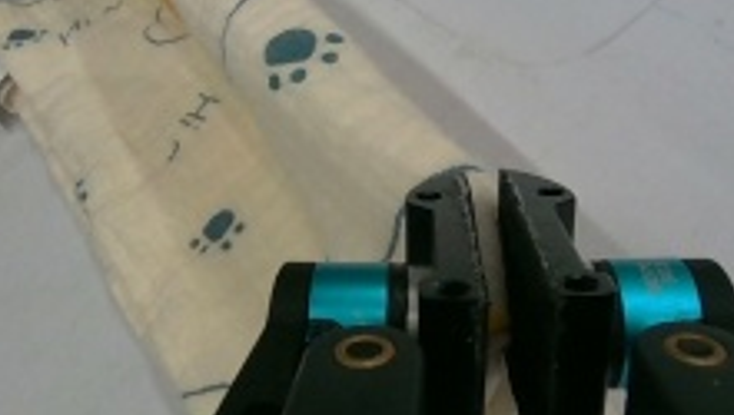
- Taking depth into account, what's the distance between the point at (496, 28) and the point at (529, 54)? (in cm) Number only.
= 1.5
- Taking depth into account, what's the distance between the point at (8, 253) and the point at (679, 11)? (in cm) Number only.
= 21.7
- Taking depth into account, what's the distance between the point at (373, 390) and the point at (24, 283)? (in cm) Number only.
= 20.0
- Depth ordering question: the point at (8, 253) in front of the point at (496, 28) relative to the camera? (Y/N)
= N
- ok so the point at (24, 283) and the point at (679, 11), which one is further away from the camera in this shot
= point at (24, 283)
- distance from camera to the point at (529, 54)? (in cm) Number only.
= 19.2
